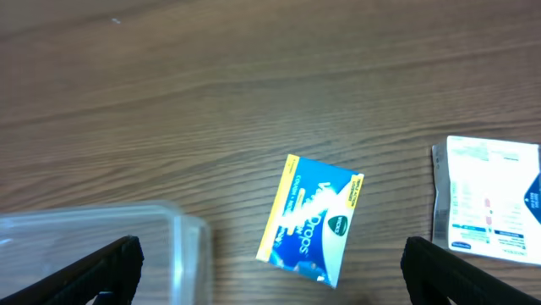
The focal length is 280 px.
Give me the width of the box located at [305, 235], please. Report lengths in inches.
Around 3.0 inches across.
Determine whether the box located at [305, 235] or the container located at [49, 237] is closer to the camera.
The box is closest.
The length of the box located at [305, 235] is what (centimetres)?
10.9 centimetres, roughly.
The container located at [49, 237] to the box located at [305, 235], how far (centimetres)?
approx 32.3 centimetres
